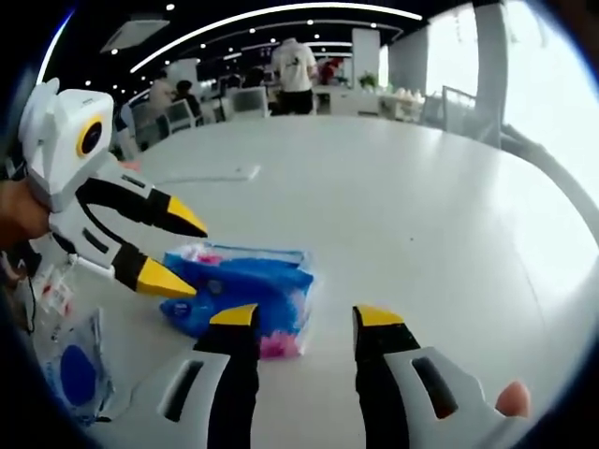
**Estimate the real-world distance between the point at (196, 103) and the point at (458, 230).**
Just about 3193 millimetres.

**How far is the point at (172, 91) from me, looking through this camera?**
Estimated at 2193 millimetres.

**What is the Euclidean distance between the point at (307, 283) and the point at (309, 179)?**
About 224 millimetres.

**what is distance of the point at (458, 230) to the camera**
About 212 millimetres from the camera.

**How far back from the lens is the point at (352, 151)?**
Its depth is about 424 millimetres.

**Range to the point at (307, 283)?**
Approximately 133 millimetres.

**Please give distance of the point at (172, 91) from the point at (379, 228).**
I get 3647 millimetres.

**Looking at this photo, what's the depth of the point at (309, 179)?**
About 326 millimetres from the camera.

